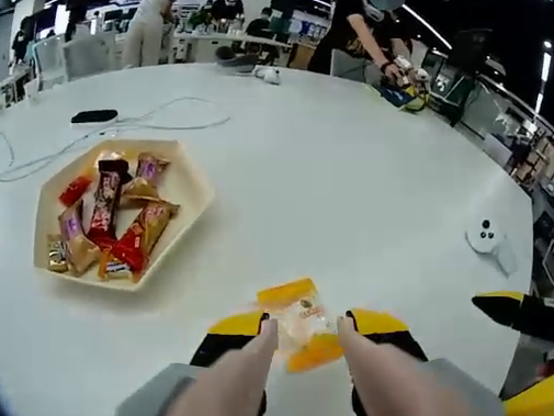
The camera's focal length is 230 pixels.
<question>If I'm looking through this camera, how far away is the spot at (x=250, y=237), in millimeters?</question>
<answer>223 millimeters</answer>
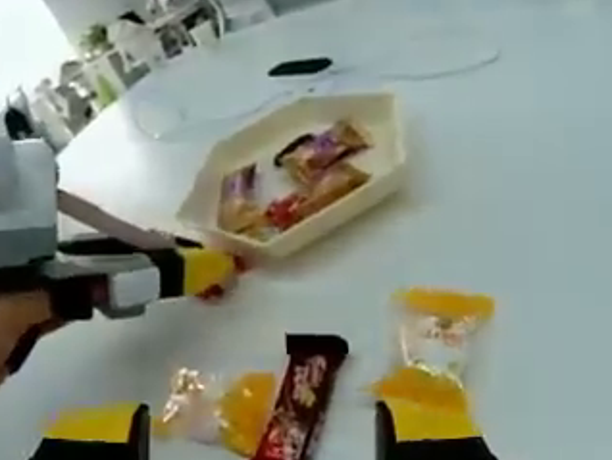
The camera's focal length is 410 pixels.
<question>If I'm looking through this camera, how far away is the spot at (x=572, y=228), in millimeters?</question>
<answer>217 millimeters</answer>
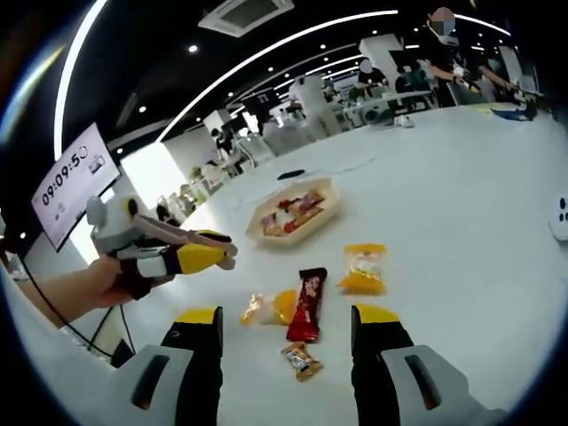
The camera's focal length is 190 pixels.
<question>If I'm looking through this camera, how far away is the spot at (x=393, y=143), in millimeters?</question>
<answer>497 millimeters</answer>
